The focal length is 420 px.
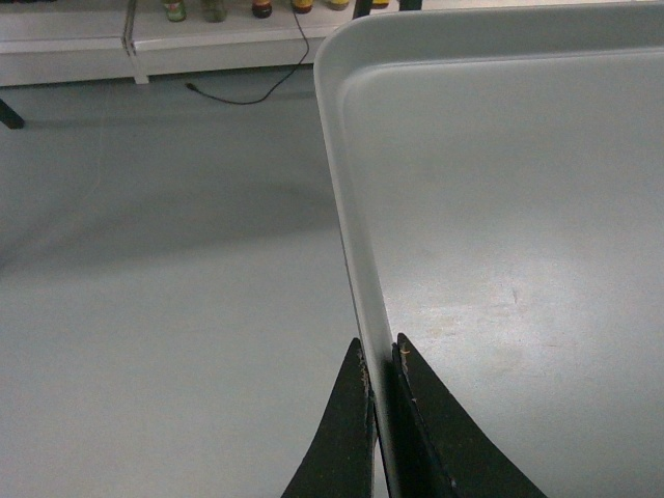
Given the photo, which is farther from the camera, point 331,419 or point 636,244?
point 636,244

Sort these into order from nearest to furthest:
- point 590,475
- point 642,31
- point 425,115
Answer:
point 590,475 → point 425,115 → point 642,31

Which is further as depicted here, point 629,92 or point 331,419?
point 629,92

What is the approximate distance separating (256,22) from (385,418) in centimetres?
151.0

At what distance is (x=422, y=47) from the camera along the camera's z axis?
15.7 centimetres

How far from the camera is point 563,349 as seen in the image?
107 mm

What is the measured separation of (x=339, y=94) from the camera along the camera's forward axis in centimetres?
15.1

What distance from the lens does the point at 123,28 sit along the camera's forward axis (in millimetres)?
1288

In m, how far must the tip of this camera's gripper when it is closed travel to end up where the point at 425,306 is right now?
0.018

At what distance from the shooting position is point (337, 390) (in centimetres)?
7.8

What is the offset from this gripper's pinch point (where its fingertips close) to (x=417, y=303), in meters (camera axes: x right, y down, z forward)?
(0.012, -0.010, 0.007)

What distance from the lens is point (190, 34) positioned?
1303 millimetres

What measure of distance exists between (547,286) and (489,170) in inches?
1.76

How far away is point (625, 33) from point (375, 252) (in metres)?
0.167

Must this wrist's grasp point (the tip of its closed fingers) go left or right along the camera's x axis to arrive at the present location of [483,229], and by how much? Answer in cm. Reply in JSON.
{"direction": "right", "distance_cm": 3.4}

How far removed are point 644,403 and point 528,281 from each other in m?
0.045

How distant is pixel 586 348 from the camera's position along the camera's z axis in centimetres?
10.7

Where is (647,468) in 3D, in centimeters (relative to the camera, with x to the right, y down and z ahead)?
(7.9, 5.4, 10.5)

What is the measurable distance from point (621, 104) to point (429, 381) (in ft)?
0.480

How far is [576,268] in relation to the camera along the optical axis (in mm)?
114

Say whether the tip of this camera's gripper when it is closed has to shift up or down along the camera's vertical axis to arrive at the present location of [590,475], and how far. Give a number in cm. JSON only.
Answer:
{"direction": "down", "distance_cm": 3.2}

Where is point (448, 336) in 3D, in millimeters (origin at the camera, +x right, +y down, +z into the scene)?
(27, 20, 103)

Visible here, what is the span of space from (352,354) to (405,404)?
0.014 meters

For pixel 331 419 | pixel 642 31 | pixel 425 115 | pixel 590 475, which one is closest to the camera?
pixel 331 419

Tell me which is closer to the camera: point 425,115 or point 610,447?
point 610,447

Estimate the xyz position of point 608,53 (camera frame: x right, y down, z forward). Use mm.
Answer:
(118, -88, 180)

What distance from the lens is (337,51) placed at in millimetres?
155
